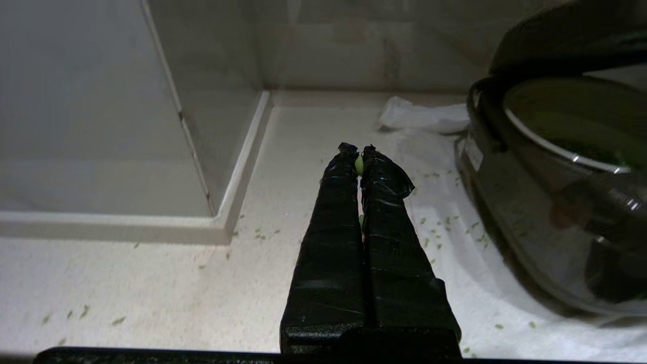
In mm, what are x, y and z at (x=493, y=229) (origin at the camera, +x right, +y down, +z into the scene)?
(259, 65, 505)

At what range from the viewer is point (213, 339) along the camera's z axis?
0.393 metres

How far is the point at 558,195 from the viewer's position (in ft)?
1.133

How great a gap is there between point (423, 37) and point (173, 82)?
55.9 centimetres

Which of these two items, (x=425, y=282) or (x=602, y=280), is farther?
(x=602, y=280)

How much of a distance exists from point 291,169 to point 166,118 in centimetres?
29.8

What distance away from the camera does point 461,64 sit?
0.739 metres

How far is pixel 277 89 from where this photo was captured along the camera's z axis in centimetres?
80.5

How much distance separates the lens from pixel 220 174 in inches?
19.22

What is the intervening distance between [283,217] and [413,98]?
0.450m

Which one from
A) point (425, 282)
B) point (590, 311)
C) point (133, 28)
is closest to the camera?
point (425, 282)

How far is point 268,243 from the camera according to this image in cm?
49.8

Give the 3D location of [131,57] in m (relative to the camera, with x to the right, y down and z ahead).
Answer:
(-0.191, -0.127, 0.317)

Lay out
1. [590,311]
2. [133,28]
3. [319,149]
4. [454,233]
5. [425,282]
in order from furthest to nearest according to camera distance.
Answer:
[319,149]
[454,233]
[590,311]
[133,28]
[425,282]

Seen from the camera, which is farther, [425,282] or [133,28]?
[133,28]

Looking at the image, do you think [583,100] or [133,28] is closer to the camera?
[133,28]

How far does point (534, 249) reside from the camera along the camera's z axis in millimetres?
395

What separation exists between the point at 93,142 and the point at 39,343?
0.254m

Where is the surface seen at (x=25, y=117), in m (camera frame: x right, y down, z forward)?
(-0.347, -0.080, 0.371)

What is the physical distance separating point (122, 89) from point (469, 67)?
2.285 feet

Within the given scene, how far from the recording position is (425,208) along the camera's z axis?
0.547 meters

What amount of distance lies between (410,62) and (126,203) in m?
0.631

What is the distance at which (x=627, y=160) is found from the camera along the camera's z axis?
479mm
